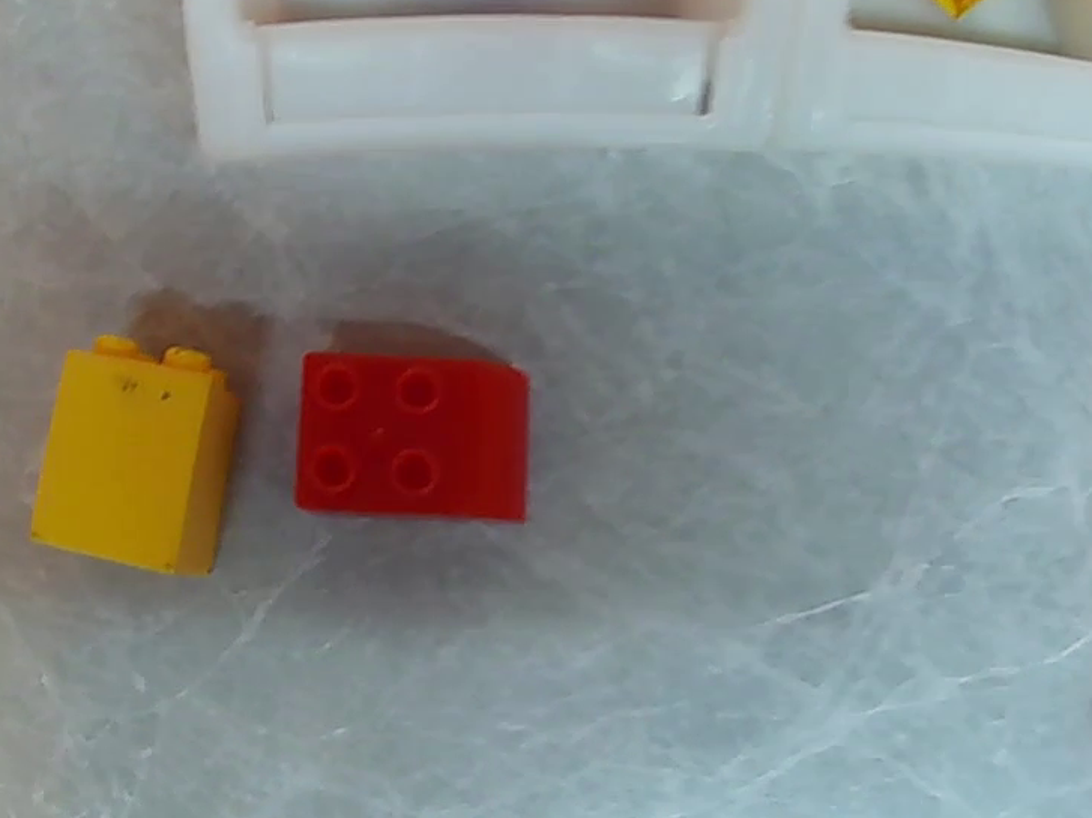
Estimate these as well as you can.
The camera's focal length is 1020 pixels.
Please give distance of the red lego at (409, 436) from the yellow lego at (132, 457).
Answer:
55 mm
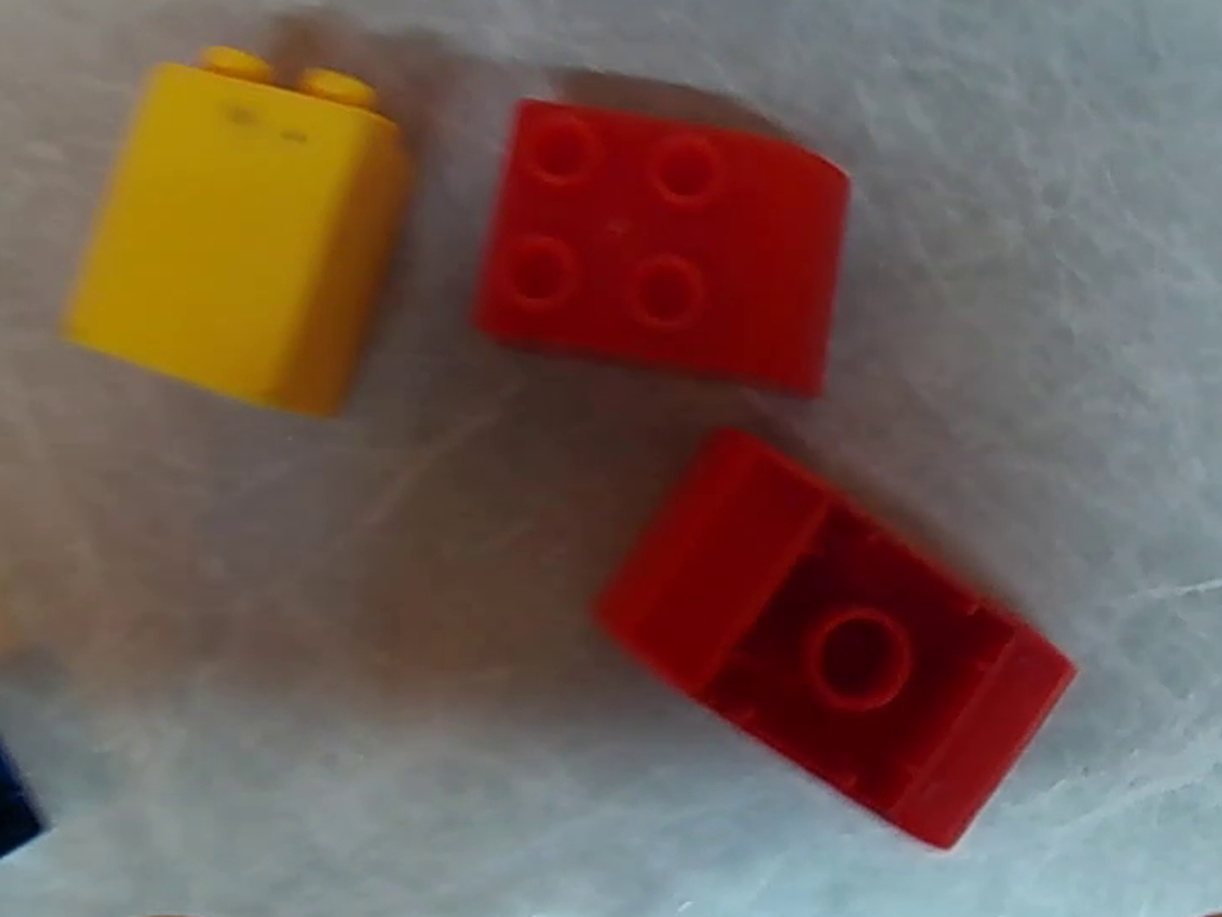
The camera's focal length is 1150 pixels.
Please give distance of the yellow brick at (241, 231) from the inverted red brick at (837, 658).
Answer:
93 mm
